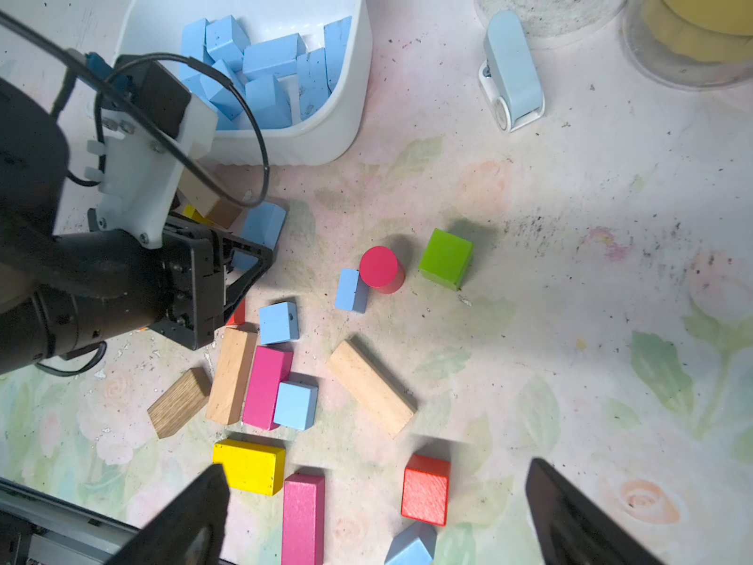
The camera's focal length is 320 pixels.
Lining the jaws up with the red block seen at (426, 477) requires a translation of 3.5 cm to the right and 10.4 cm down.
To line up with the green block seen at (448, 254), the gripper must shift right.
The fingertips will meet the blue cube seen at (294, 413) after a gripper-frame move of 6.1 cm to the left, 10.4 cm down and 12.2 cm forward.
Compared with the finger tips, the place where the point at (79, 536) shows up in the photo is lower.
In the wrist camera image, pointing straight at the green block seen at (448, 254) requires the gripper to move up.
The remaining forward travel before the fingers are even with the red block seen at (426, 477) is 7.2 cm.
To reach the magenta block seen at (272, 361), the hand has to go left.
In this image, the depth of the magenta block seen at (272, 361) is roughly 26.3 cm.
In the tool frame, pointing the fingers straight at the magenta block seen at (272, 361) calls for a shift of 8.2 cm to the left and 7.8 cm down.
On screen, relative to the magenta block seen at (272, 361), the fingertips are lower.
